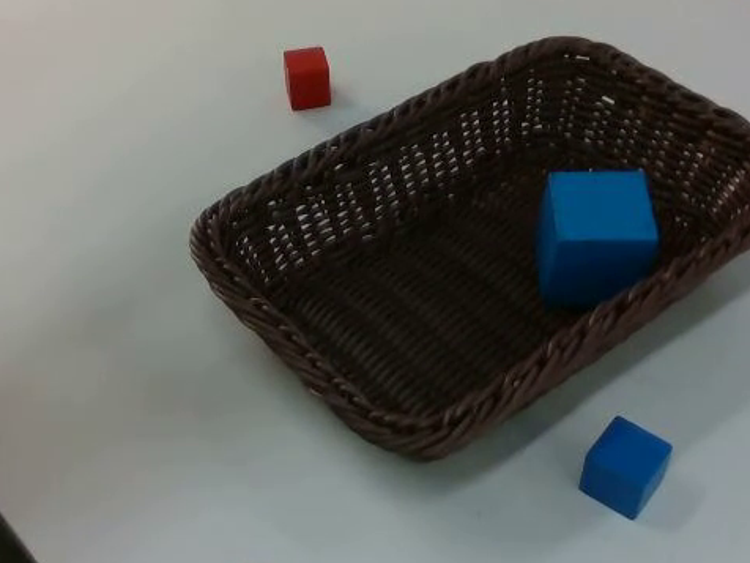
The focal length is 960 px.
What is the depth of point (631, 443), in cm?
44.3
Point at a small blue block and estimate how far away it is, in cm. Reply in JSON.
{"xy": [623, 467], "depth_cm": 43.5}
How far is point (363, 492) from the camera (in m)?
0.47
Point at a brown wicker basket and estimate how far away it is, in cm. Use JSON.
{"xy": [292, 354], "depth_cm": 43.8}
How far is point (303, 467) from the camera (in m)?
0.48
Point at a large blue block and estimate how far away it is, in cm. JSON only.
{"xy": [594, 232], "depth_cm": 48.5}
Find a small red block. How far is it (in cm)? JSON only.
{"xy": [308, 76], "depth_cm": 66.2}
